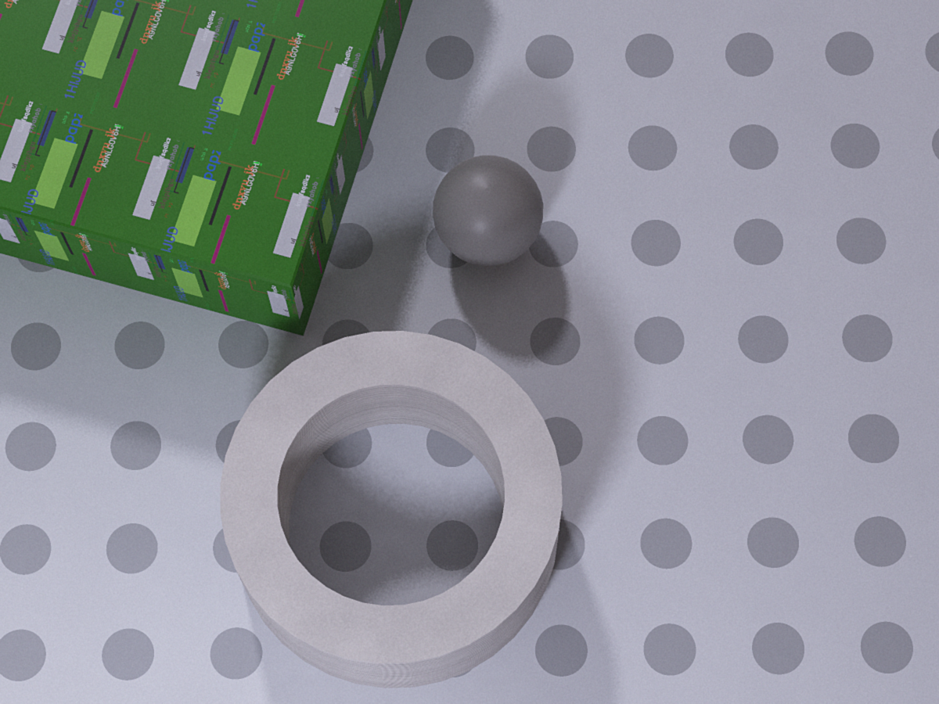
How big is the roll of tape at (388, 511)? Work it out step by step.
Actual size ≈ 12.1 cm
Endpoints: (365, 684), (413, 332)
Apparent size = √((413 - 365)² + (684 - 332)²) = 355 px
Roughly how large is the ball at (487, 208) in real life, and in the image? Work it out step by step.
Actual size ≈ 3.9 cm
Endpoints: (487, 155), (487, 265)
Apparent size = 265 - 155 = 110 px
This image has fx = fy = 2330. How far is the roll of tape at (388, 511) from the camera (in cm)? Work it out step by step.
Depth = focal length × actual size / apparent size = 2330 × 12.1 / 355 = 79.4 cm
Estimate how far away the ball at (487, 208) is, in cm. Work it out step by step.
Depth = focal length × actual size / apparent size = 2330 × 3.9 / 110 = 82.6 cm
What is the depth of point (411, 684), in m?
0.798
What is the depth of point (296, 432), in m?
0.781
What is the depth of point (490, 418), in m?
0.782
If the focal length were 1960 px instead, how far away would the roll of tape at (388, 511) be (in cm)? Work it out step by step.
Depth = focal length × actual size / apparent size = 1960 × 12.1 / 355 = 66.8 cm
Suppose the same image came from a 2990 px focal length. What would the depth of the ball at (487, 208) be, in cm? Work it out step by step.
Depth = focal length × actual size / apparent size = 2990 × 3.9 / 110 = 106.0 cm
